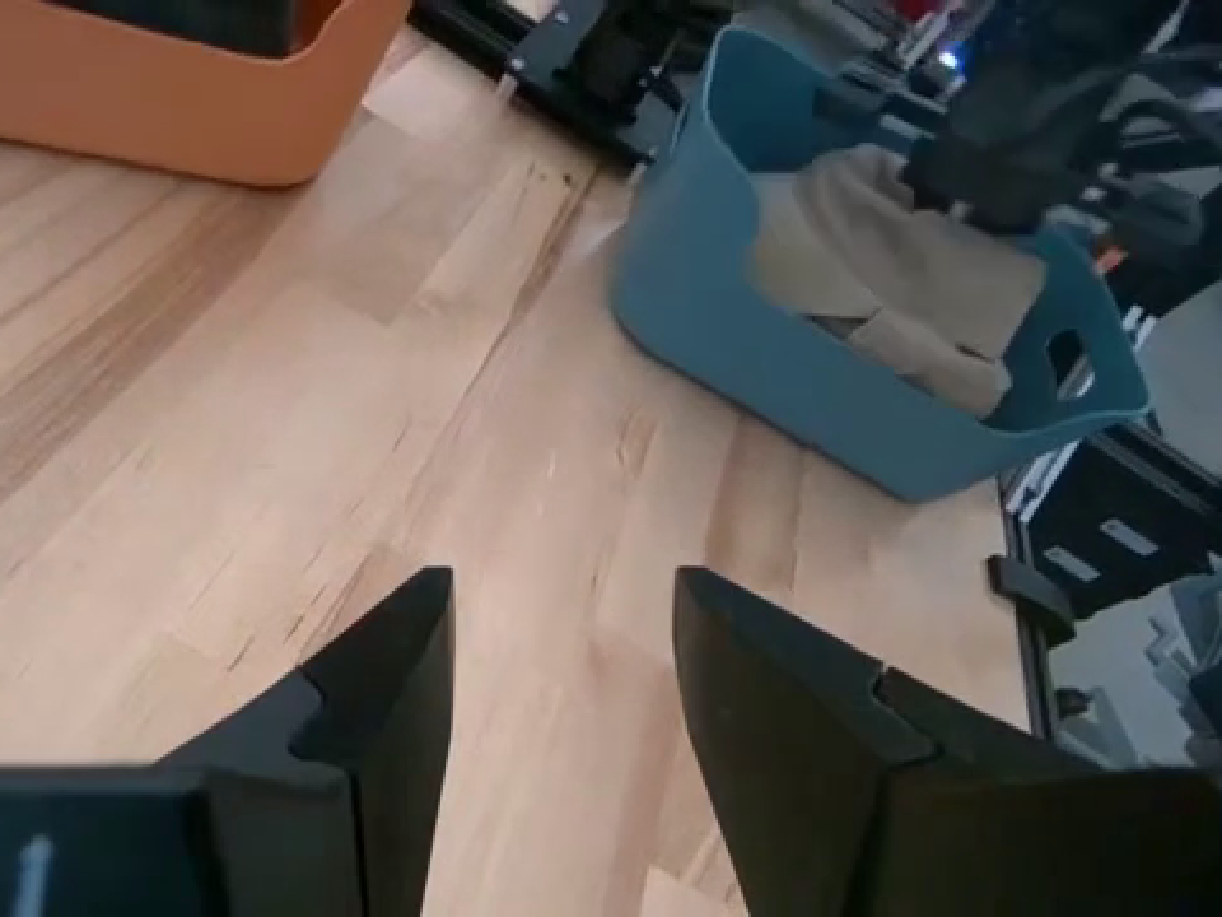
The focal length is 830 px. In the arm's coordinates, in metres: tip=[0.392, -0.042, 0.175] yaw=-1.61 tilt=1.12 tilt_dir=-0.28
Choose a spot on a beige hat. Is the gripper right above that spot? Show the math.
Beige hat: at (894, 268)
Where the gripper would land: (256, 910)
Offset right in the image: about 0.235 m
Offset up in the image: about 0.284 m
Image right, in the arm's axes = (cos(yaw), sin(yaw)) = (cos(-1.61), sin(-1.61)) = (-0.039, -0.999)
Image up, in the arm's axes = (-sin(yaw), cos(yaw)) = (0.999, -0.039)
Move = offset right * image right + offset up * image up = 0.235 * (-0.039, -0.999) + 0.284 * (0.999, -0.039) = (0.275, -0.246) m
New position = tip + move = (0.392, -0.042) + (0.275, -0.246) = (0.667, -0.288) m
Length of the move = sqrt(0.275^2 + (-0.246)^2) = 0.369 m
Lined up (within 0.02 m)? 0.369 >= 0.02, so no
